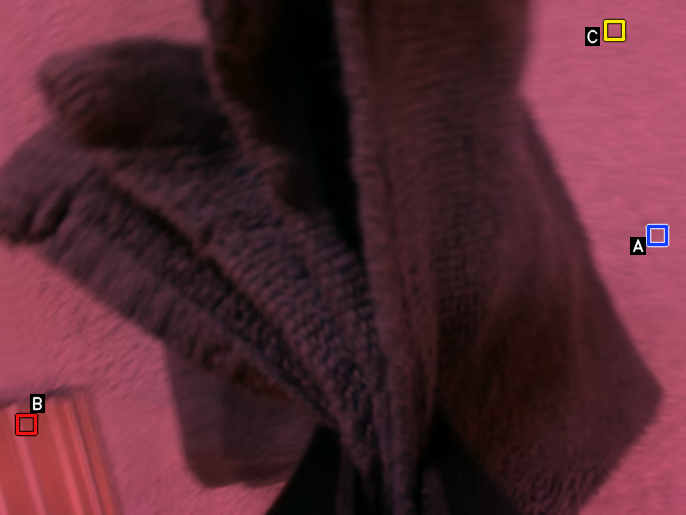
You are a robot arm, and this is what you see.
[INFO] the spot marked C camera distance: 24 centimeters
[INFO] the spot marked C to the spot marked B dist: 30 centimeters
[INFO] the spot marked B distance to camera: 30 centimeters
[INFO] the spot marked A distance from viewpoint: 25 centimeters
